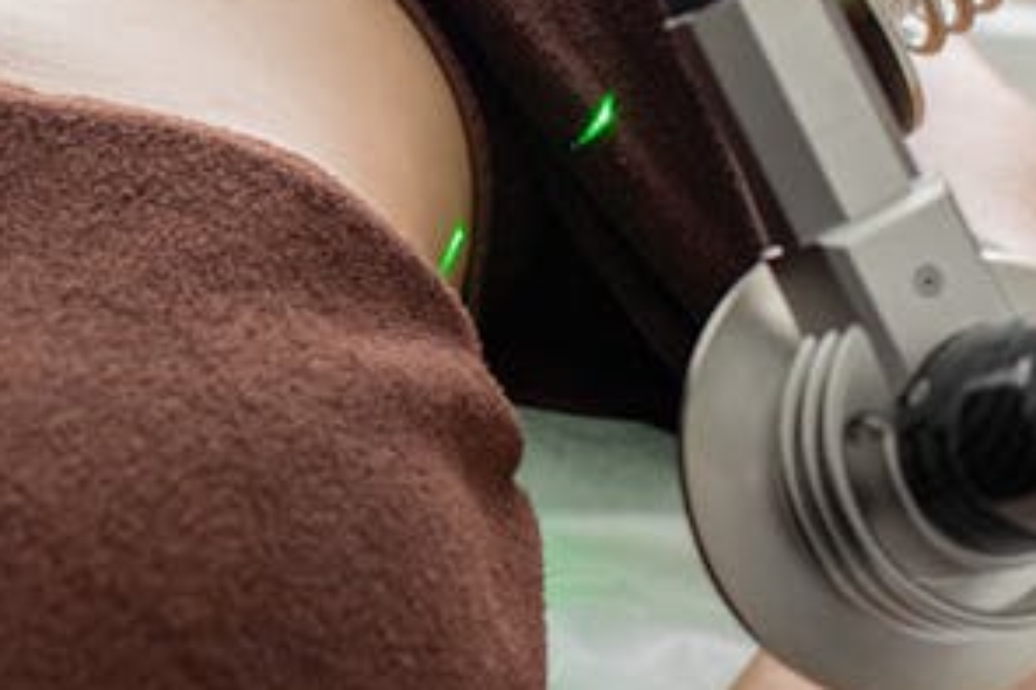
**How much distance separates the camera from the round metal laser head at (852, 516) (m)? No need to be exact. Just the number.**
1.5

